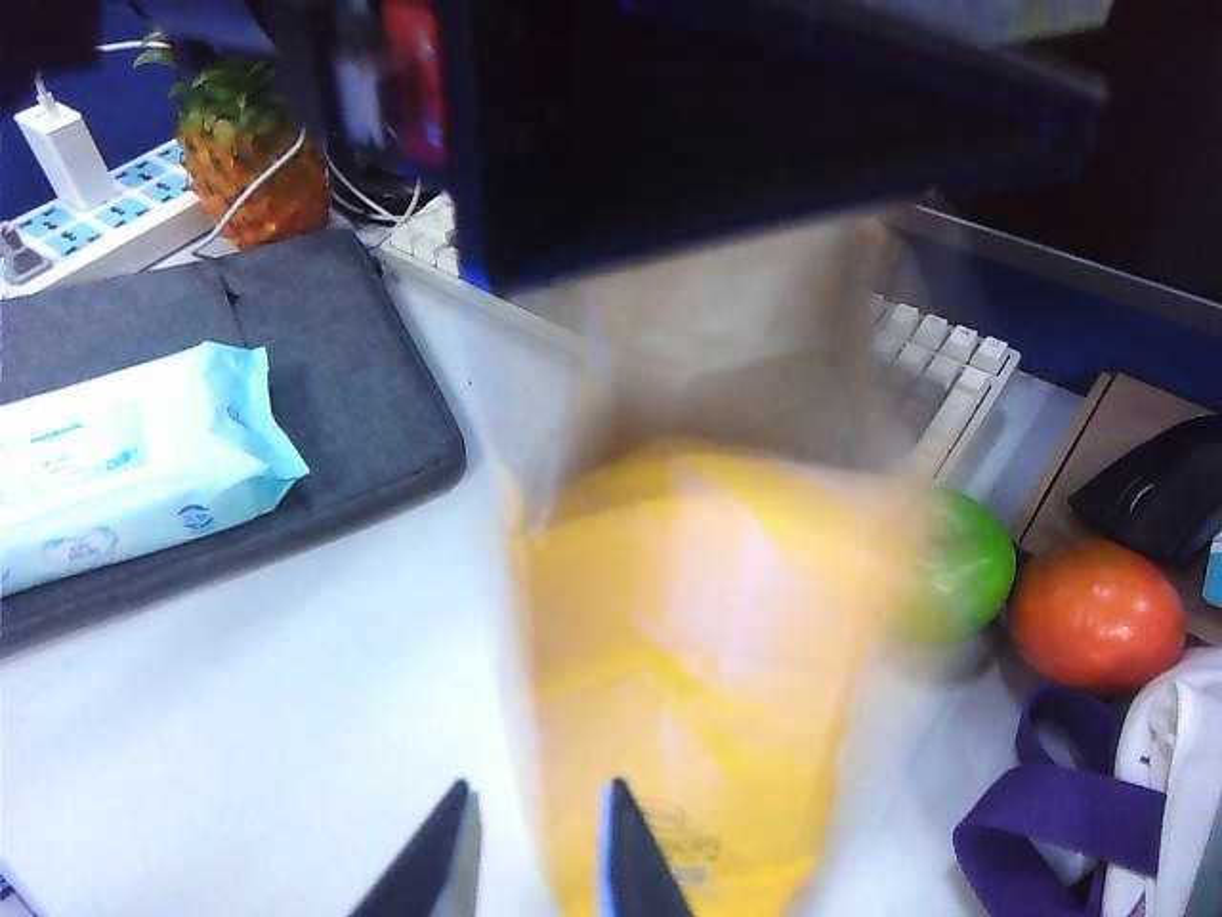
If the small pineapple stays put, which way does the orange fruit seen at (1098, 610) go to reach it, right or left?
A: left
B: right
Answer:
A
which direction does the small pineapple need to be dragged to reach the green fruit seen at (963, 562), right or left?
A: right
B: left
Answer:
A
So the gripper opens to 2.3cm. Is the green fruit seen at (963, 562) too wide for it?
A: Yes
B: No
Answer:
A
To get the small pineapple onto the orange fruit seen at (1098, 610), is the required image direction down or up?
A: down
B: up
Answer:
A
